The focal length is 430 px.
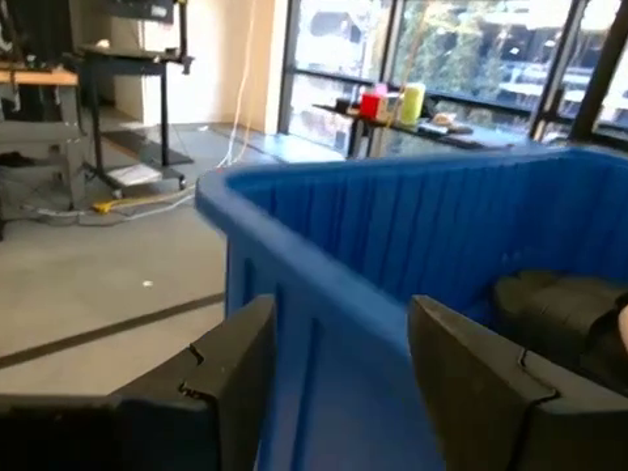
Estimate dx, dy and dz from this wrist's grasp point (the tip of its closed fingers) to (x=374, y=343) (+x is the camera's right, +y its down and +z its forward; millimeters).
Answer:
(13, 17, 35)

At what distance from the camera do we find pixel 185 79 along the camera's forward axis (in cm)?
492.0

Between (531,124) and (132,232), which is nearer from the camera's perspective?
(132,232)

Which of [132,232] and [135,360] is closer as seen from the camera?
[135,360]

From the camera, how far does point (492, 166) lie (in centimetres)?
44.8

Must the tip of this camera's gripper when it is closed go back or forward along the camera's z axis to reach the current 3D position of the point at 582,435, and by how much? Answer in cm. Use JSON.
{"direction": "back", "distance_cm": 6.1}

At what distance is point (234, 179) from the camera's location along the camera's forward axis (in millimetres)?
271

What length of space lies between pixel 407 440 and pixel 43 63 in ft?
9.940

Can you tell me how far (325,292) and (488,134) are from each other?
2.519m

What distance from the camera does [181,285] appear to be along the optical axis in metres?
2.066

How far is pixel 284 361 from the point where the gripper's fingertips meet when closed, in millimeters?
115

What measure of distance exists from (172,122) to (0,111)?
276.8 centimetres

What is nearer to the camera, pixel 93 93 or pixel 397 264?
pixel 397 264

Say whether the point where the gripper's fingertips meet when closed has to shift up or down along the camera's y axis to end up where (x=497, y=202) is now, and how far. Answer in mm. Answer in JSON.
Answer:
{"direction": "up", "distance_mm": 58}

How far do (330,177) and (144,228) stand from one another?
8.196ft

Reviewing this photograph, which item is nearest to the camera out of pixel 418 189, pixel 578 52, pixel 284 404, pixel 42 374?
pixel 284 404

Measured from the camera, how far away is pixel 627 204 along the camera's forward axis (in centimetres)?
52.9

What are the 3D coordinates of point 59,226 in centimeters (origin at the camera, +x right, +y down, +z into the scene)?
(-150.3, -5.0, 244.4)

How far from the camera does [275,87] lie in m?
5.157

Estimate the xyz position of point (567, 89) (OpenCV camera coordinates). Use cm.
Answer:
(189.9, -109.5, 320.7)

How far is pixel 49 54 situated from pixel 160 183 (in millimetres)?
1052

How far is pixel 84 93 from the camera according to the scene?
2810 mm

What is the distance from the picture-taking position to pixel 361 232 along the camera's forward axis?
363mm

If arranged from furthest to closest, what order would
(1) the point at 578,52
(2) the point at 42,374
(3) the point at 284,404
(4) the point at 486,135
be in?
(1) the point at 578,52, (4) the point at 486,135, (2) the point at 42,374, (3) the point at 284,404

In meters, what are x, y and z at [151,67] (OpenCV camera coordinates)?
(-1.095, -1.128, 2.809)

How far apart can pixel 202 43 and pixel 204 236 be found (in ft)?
10.635

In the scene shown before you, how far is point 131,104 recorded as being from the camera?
17.022ft
